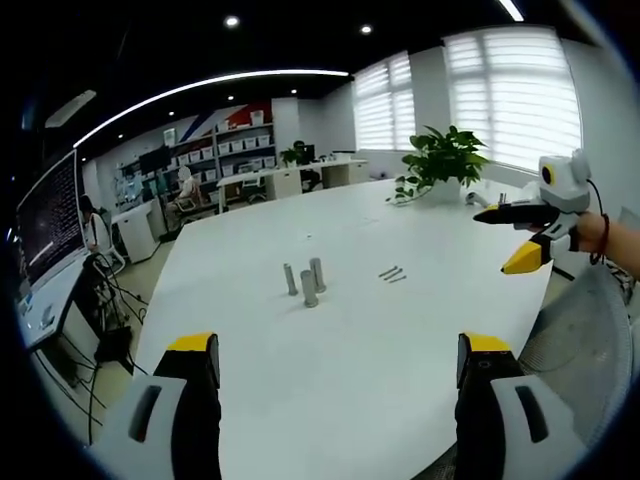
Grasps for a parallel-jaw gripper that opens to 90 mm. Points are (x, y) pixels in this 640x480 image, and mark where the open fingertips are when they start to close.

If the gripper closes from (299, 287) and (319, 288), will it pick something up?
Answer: Yes

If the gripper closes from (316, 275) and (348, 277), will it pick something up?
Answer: No

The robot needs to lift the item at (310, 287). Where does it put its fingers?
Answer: [[299, 292], [317, 283]]

